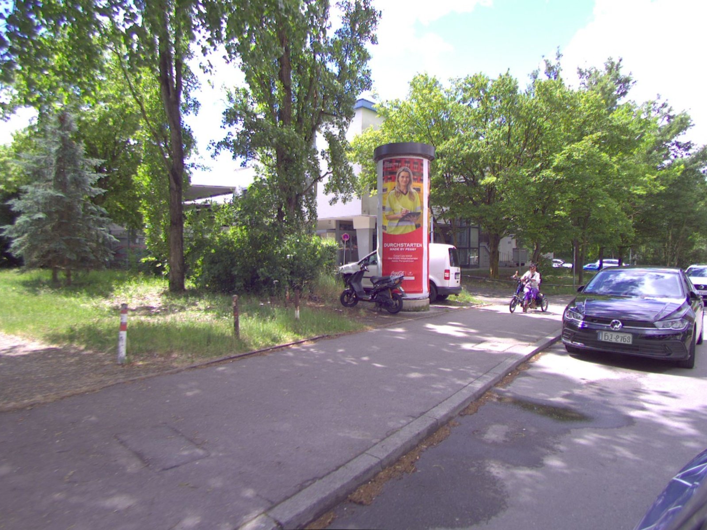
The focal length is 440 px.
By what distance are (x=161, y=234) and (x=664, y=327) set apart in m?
13.1

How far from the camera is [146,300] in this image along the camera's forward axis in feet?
34.7

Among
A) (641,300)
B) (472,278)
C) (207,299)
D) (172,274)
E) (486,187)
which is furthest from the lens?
(472,278)

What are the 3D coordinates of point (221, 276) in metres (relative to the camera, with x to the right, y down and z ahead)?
(-3.85, 0.31, 12.62)

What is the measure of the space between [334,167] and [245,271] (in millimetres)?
4487

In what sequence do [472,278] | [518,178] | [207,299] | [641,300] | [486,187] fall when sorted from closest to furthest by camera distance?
[641,300], [207,299], [518,178], [486,187], [472,278]

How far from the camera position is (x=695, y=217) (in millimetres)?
29572

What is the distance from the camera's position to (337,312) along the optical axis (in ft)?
28.8

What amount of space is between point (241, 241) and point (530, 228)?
1375 centimetres

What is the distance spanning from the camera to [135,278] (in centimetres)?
1484

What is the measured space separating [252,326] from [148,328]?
1.61m

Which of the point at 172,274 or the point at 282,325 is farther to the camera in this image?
the point at 172,274

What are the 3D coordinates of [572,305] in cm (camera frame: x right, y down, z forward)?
(358, 64, 737)

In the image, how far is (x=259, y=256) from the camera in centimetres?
1219

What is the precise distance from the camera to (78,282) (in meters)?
13.9

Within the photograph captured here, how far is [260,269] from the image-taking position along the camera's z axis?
38.6ft

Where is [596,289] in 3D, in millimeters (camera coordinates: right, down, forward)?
(4127, 390, 7665)

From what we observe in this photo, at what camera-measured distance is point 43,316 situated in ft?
25.8

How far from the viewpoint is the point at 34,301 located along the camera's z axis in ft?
31.1

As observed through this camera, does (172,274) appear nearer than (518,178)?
Yes

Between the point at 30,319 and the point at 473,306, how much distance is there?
398 inches

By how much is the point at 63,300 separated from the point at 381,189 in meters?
7.90

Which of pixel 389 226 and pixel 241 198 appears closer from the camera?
pixel 389 226
